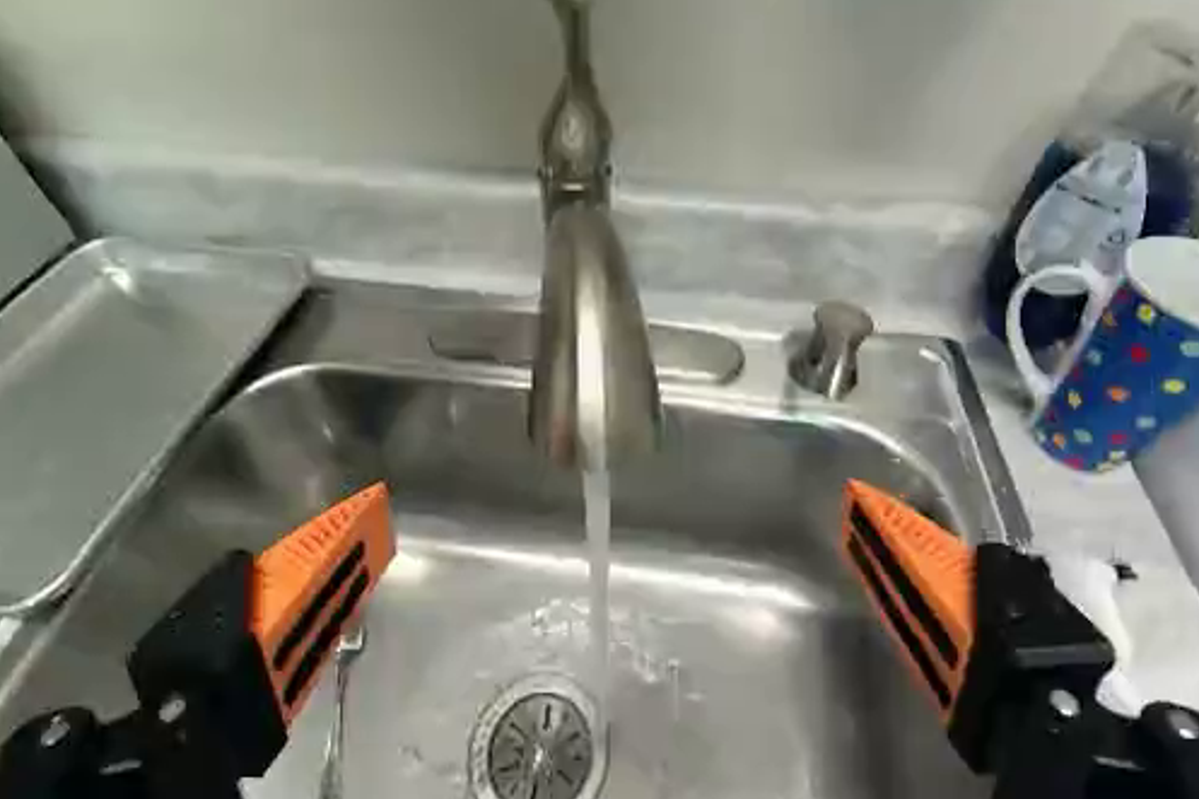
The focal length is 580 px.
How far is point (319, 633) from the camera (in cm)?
14.1
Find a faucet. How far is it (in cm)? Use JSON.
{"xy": [594, 409], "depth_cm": 20.7}
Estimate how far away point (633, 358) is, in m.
0.210
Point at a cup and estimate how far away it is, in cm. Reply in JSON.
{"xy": [1195, 312], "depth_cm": 30.3}
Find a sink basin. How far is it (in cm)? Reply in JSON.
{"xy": [761, 693], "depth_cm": 49.5}
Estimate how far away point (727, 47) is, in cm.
40.0
